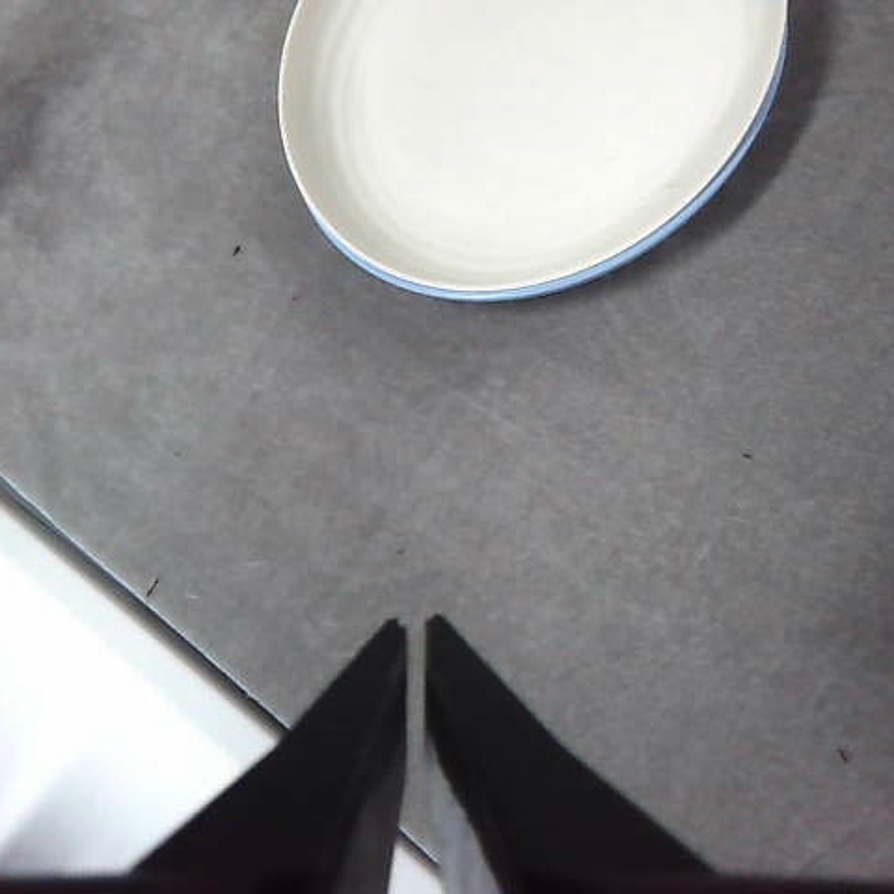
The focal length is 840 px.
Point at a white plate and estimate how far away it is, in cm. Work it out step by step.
Position in the image: (490, 149)
Edge pixels: (285, 149), (745, 149)
Size in pixels = 745 - 285 = 460 px
Physical size ≈ 18.9 cm
Depth = focal length · physical size / size in pixels = 840 · 18.9 / 460 = 34.5 cm
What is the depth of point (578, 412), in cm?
31.7
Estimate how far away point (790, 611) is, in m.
0.275
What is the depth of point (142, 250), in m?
0.414
